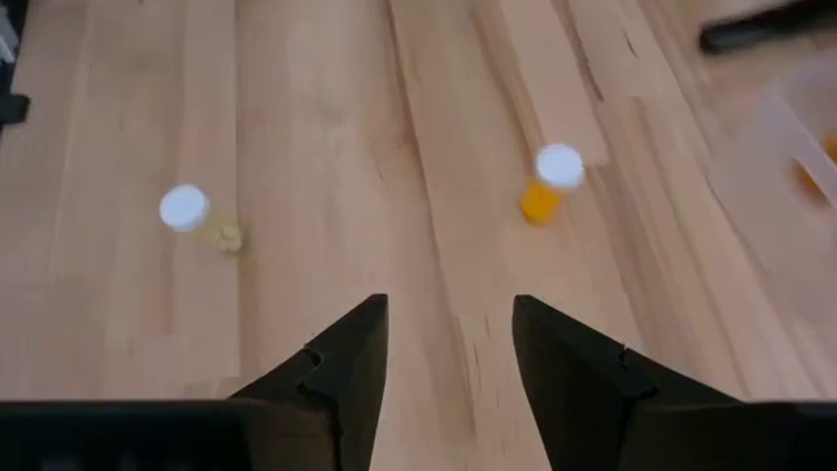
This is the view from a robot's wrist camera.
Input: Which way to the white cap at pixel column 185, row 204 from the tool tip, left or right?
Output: Should be left.
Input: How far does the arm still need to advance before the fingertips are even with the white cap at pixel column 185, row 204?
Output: 13.3 cm or so.
